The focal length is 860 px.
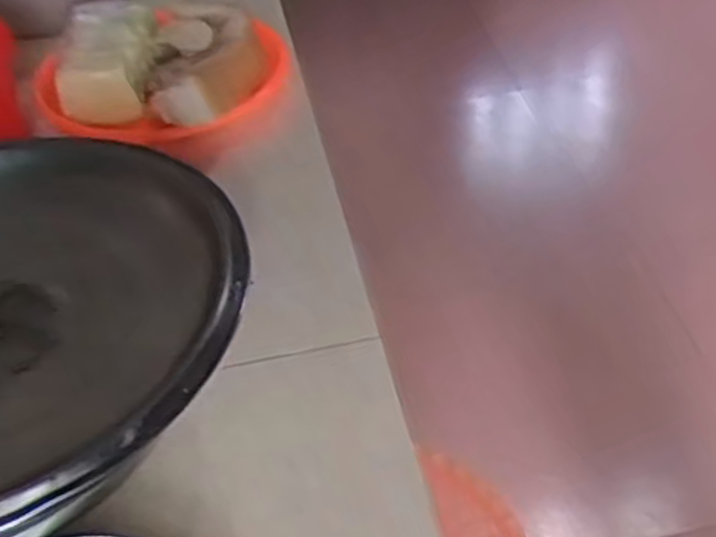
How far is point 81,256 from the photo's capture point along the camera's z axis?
551mm

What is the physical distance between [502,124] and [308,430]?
5.693ft

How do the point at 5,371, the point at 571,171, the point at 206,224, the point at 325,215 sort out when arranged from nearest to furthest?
the point at 5,371
the point at 206,224
the point at 325,215
the point at 571,171

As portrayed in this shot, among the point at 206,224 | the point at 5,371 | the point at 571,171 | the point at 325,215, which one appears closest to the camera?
the point at 5,371

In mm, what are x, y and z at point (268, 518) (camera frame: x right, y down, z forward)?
(-51, 142, 485)

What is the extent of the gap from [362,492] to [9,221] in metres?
0.28

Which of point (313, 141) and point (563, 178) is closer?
point (313, 141)

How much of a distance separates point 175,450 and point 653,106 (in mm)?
1471

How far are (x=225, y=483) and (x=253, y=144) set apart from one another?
32.4 cm

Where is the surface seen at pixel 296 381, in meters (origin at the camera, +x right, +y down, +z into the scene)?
(-0.040, 0.073, 0.555)

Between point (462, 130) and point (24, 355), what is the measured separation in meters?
1.68

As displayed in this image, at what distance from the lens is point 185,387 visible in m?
0.43

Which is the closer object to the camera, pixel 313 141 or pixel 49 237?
pixel 49 237

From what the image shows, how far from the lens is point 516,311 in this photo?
6.634ft

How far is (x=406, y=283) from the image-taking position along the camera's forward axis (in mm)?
1903

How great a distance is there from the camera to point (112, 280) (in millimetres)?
536

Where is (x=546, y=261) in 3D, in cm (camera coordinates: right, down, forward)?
(43.6, -1.7, 197.2)

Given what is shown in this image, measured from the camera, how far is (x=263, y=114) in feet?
2.41

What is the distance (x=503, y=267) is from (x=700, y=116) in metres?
0.53

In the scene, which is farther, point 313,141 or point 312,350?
point 313,141

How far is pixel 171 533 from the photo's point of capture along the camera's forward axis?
47.3cm

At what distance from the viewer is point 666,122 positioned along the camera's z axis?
174.9cm

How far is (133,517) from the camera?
477mm
